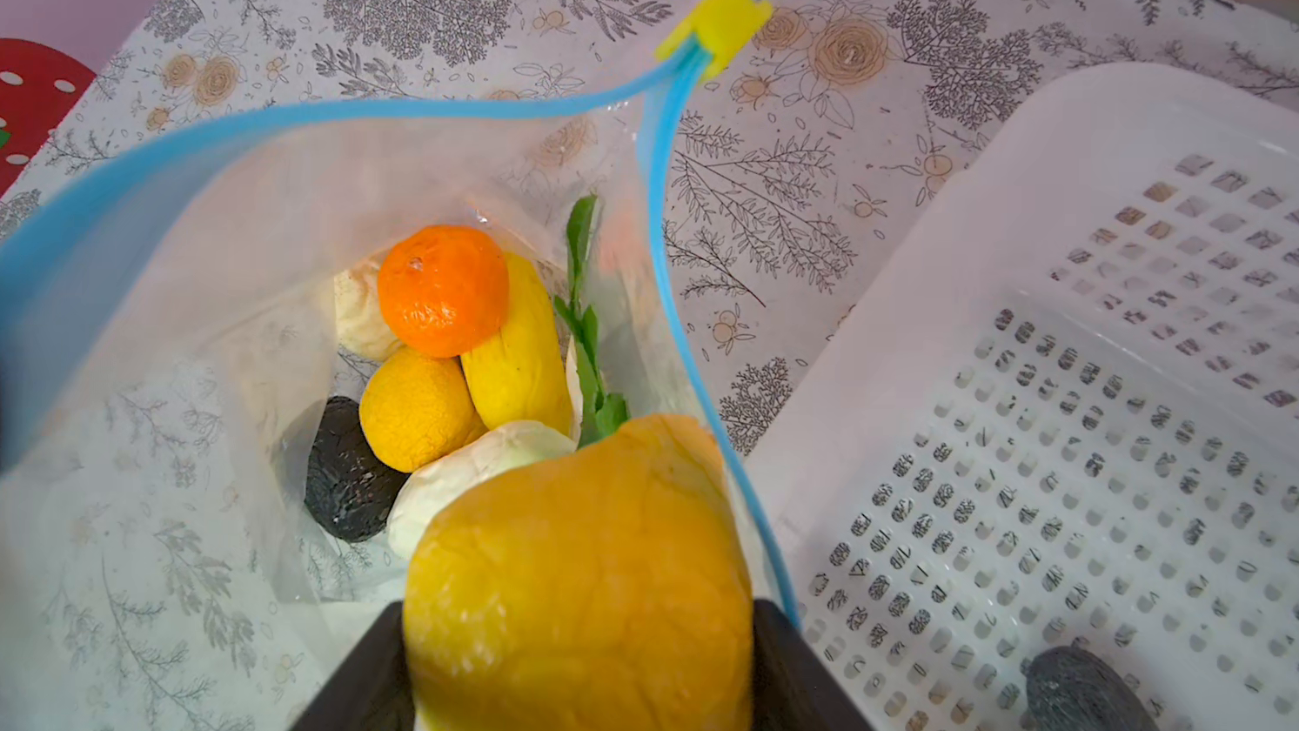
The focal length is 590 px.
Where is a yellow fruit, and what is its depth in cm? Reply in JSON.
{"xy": [575, 587], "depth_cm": 8.0}
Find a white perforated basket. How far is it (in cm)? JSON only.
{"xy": [1097, 439], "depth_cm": 25.3}
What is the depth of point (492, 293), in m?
0.264
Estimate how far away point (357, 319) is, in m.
0.295
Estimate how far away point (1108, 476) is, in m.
0.249
